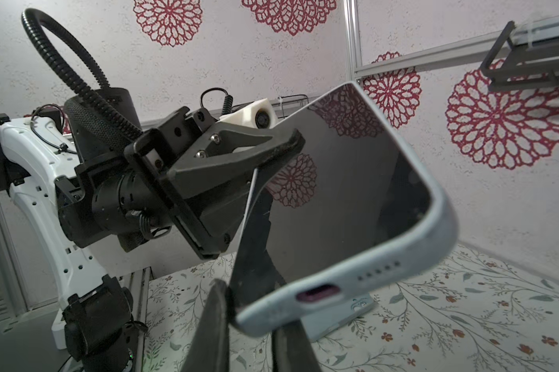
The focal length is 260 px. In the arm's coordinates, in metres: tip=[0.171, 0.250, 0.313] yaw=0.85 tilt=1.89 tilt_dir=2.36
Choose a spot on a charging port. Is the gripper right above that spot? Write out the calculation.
Charging port: pixel (320, 293)
Where the gripper would land: (254, 304)
Offset right in the picture ≈ 0.021 m
Offset up in the picture ≈ -0.019 m (measured parallel to the ground, though from here the point appears above the landing spot)
Picture right, in the arm's axes = (cos(yaw), sin(yaw)) = (cos(0.85), sin(0.85)) = (0.660, 0.751)
Picture up, in the arm's axes = (-sin(yaw), cos(yaw)) = (-0.751, 0.660)
Move = offset right · picture right + offset up · picture up = 0.021 · (0.660, 0.751) + (-0.019) · (-0.751, 0.660) = (0.028, 0.003) m
New position = tip + move = (0.171, 0.250) + (0.028, 0.003) = (0.199, 0.253) m
Distance to move = √(0.028² + 0.003²) = 0.028 m
Lined up (within 0.02 m)? 0.028 ≥ 0.02, so no
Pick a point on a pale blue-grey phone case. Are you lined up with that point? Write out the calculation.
Pale blue-grey phone case: pixel (392, 262)
Where the gripper would land: (254, 304)
Offset right in the picture ≈ 0.039 m
Offset up in the picture ≈ -0.024 m (measured parallel to the ground, though from here the point appears above the landing spot)
Picture right, in the arm's axes = (cos(yaw), sin(yaw)) = (cos(0.85), sin(0.85)) = (0.660, 0.751)
Picture up, in the arm's axes = (-sin(yaw), cos(yaw)) = (-0.751, 0.660)
Move = offset right · picture right + offset up · picture up = 0.039 · (0.660, 0.751) + (-0.024) · (-0.751, 0.660) = (0.044, 0.013) m
New position = tip + move = (0.171, 0.250) + (0.044, 0.013) = (0.215, 0.263) m
Distance to move = √(0.044² + 0.013²) = 0.046 m
Lined up (within 0.02 m)? 0.046 ≥ 0.02, so no
